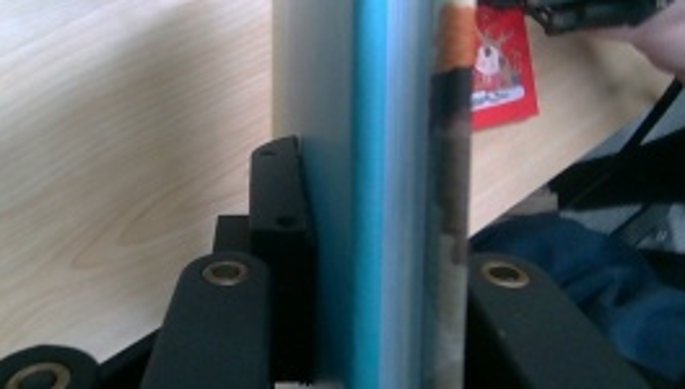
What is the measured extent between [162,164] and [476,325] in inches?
11.15

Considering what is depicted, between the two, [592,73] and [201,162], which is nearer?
[201,162]

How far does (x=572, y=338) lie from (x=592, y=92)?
51.3 centimetres

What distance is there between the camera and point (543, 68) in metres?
0.49

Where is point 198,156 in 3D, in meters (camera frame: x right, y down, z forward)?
(-0.088, -0.023, 0.336)

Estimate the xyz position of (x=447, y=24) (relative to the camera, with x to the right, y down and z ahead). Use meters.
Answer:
(0.010, -0.017, 0.056)

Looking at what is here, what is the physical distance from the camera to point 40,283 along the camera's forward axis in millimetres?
291

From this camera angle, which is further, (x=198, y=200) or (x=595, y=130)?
(x=595, y=130)

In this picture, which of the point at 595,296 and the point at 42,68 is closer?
the point at 42,68

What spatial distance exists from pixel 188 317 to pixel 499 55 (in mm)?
427

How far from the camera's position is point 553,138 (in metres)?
0.50

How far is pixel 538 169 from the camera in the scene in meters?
0.49

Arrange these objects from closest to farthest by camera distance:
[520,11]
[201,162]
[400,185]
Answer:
[400,185] → [201,162] → [520,11]

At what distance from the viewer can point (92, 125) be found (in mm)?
302

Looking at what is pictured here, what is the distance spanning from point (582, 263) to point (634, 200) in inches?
7.63

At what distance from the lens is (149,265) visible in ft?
1.06

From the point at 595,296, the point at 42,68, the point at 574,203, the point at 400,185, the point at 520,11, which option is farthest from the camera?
the point at 574,203

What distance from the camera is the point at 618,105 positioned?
0.55 metres

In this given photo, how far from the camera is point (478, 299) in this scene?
7.3cm

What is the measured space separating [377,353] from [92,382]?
0.03m

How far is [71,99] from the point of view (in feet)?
0.97

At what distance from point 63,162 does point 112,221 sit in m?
0.04

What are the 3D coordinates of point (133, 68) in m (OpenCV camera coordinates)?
(-0.121, -0.073, 0.313)
